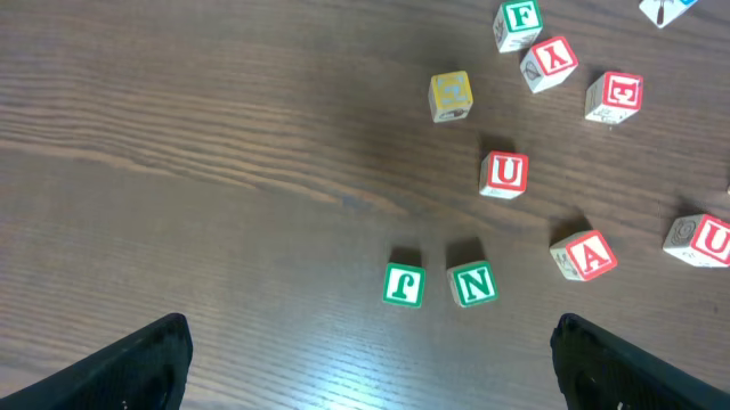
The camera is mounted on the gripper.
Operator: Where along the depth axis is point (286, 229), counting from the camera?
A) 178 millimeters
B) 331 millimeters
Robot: B
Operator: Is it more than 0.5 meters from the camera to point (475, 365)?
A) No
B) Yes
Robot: A
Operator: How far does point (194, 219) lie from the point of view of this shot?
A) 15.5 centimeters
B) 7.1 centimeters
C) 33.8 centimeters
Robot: C
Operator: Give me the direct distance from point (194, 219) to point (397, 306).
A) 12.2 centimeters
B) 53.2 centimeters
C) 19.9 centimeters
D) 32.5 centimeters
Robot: C
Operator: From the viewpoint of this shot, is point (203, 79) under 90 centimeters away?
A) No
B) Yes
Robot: B
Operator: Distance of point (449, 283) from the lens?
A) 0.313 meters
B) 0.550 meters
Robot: A
